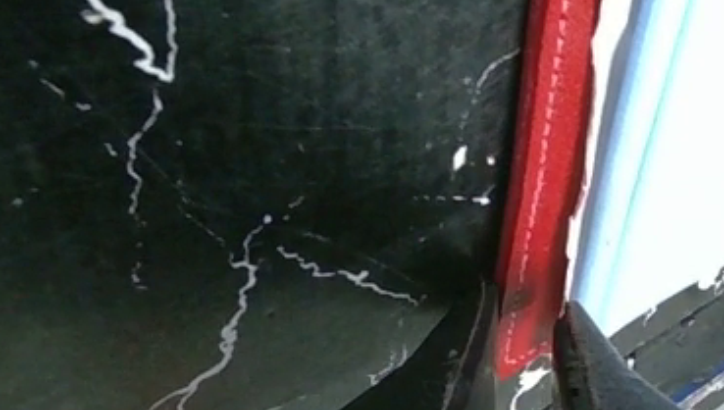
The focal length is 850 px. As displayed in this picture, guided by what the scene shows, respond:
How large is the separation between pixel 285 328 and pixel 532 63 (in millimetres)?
50

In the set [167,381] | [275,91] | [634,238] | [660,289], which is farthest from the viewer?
[660,289]

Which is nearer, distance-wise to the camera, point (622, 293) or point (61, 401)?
point (61, 401)

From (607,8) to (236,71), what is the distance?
1.85 inches

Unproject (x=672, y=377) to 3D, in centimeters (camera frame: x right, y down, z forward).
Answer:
(10.6, 6.0, 27.9)

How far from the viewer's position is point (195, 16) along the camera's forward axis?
79 millimetres

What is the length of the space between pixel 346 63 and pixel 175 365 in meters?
0.05

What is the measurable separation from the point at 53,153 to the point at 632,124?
0.07 meters

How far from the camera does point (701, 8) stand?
10.6cm

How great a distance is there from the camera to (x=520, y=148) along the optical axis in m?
0.12

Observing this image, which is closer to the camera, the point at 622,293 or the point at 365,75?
the point at 365,75

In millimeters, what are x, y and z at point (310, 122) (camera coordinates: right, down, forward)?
(-5, -9, 96)

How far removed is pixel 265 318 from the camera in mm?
118

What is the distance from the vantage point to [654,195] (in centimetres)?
13.6

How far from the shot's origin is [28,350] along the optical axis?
0.10 meters

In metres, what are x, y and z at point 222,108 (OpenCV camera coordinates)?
(-0.013, -0.010, 0.088)

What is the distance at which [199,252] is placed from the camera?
0.335 feet

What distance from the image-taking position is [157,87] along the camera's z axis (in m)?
0.08

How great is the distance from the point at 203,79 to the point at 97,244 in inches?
0.84

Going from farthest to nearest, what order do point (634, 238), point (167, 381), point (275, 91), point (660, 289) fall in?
point (660, 289)
point (634, 238)
point (167, 381)
point (275, 91)

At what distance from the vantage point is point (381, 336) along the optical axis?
13.9 cm

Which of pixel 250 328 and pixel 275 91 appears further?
pixel 250 328
